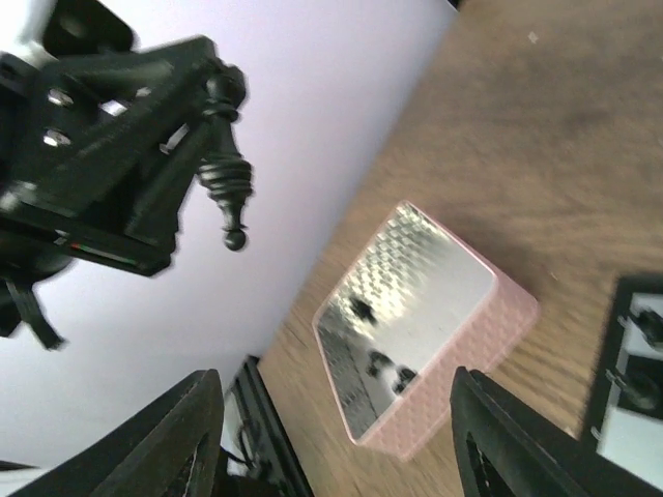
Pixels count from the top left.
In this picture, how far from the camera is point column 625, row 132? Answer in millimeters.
Around 299 mm
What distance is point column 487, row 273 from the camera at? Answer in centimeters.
Around 34.0 cm
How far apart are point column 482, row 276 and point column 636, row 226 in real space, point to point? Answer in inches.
Around 4.5 in
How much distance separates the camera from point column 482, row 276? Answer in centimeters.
Around 34.4 cm
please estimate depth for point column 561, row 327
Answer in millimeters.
Around 271 mm
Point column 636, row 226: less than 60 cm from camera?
Yep
